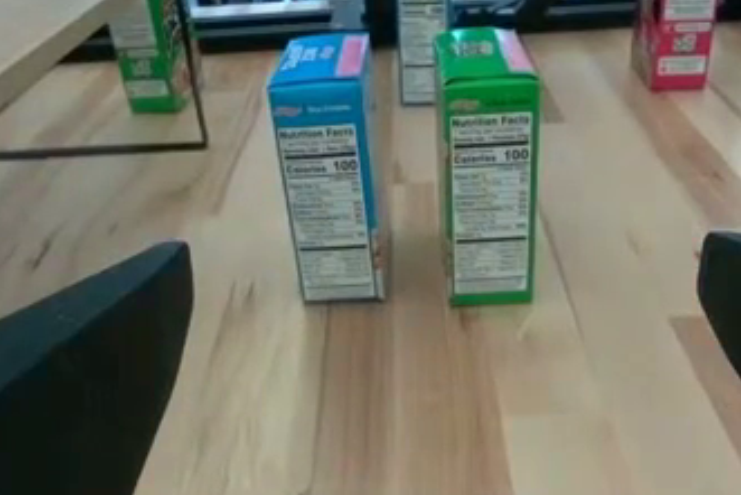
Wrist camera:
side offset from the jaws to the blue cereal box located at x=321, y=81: 36 mm to the left
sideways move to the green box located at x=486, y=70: 40 mm to the right
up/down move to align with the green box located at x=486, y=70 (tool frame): 25 mm down
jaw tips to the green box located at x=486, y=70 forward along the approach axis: 229 mm
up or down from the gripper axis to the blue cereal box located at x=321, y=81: down
